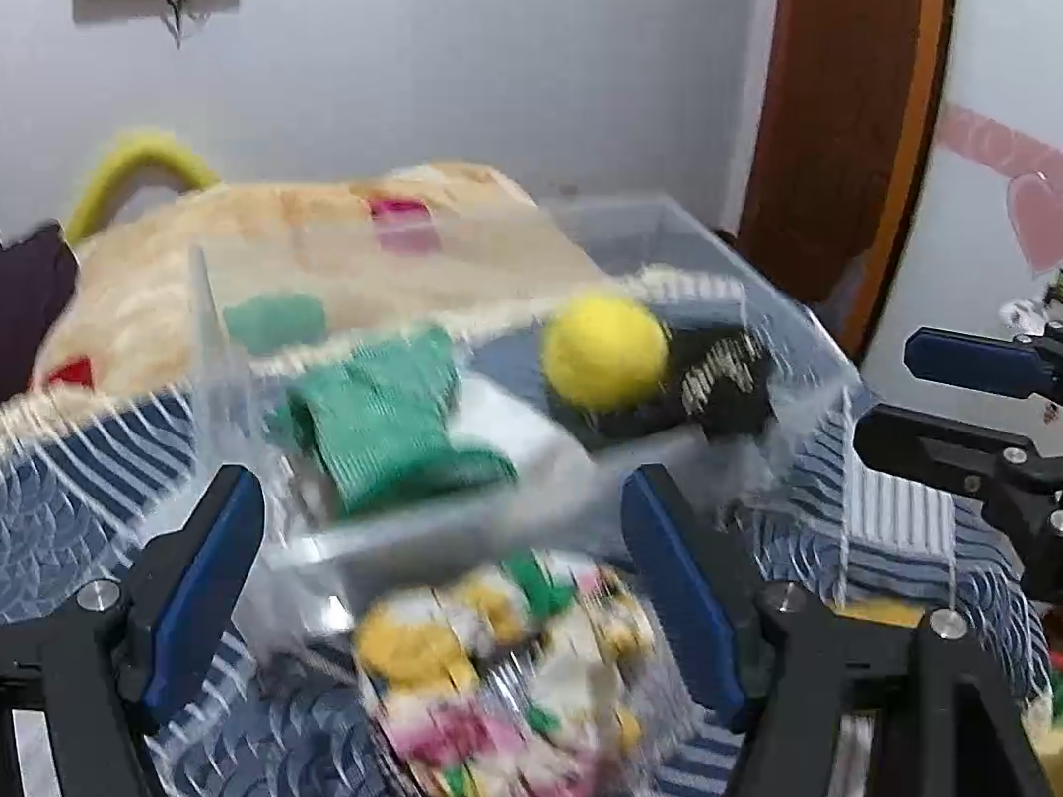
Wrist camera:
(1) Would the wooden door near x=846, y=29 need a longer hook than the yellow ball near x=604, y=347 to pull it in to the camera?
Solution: yes
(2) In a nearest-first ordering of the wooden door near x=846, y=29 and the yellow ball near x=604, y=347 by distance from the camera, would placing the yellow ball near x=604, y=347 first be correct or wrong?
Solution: correct
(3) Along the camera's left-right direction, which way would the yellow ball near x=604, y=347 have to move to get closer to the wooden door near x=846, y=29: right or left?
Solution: right
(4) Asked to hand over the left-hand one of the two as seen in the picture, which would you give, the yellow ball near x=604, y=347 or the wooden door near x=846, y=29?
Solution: the yellow ball
